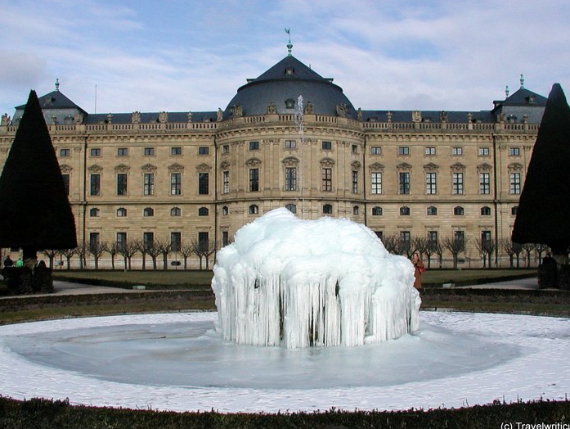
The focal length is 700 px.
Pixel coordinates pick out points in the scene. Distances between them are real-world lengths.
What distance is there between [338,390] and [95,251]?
166ft

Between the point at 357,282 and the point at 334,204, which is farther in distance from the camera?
the point at 334,204

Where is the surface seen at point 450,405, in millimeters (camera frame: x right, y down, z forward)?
(1906, 2203, 8008)

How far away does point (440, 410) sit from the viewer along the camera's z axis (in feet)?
21.8

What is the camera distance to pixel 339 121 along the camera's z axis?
198 feet

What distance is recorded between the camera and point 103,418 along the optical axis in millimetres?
6760

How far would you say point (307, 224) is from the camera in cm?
1416

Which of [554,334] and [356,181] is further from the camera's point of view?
[356,181]

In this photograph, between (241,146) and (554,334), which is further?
(241,146)

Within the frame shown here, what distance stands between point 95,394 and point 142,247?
4932cm

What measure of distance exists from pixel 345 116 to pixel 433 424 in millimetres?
56026

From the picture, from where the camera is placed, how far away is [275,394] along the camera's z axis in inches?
352

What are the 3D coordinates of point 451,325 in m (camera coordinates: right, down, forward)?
(3.90, 2.59, 16.22)

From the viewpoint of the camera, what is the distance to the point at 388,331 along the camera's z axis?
13172 millimetres

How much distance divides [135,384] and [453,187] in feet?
189

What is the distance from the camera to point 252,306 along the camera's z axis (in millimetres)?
13243

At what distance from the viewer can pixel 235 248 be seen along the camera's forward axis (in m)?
14.8

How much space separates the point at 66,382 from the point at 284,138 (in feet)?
166

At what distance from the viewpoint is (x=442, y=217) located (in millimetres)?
63843

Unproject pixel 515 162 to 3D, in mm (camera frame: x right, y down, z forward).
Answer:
(21199, -4774, 63830)

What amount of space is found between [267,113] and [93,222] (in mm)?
19332
